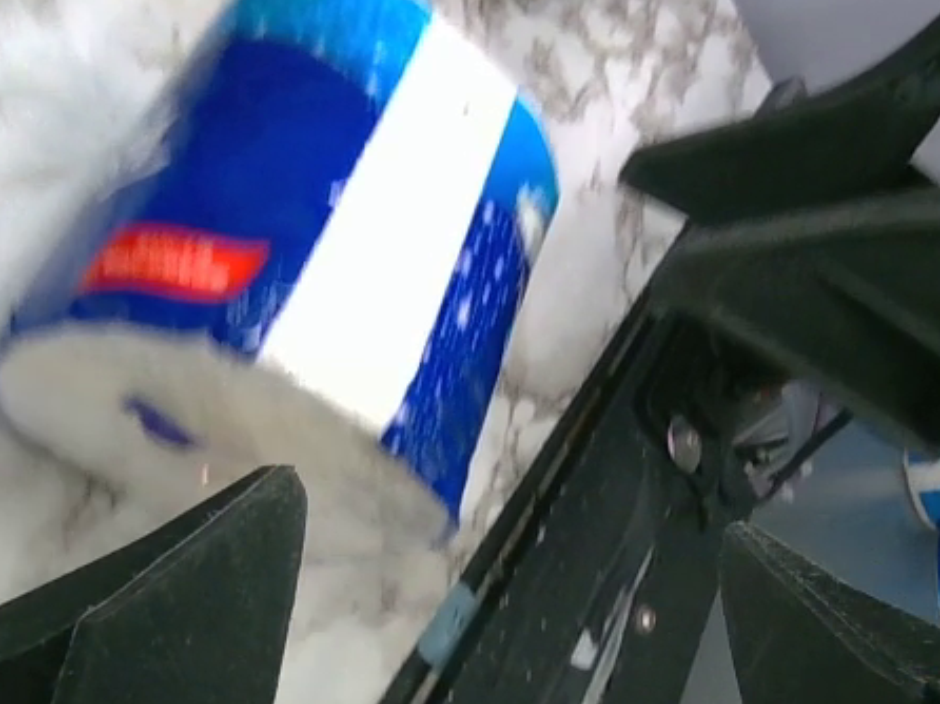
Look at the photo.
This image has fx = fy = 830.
Question: Let me know the depth of the marble @ column 15, row 41. Answer in inches.
Answer: 8.7 inches from the camera.

Question: Would moving the gripper 3 inches in its pointing direction leave it still before the roll @ column 287, row 283? (yes/no)
Answer: no

Question: Test item: indicate whether the roll @ column 287, row 283 is located left or right of the gripper.
Answer: left

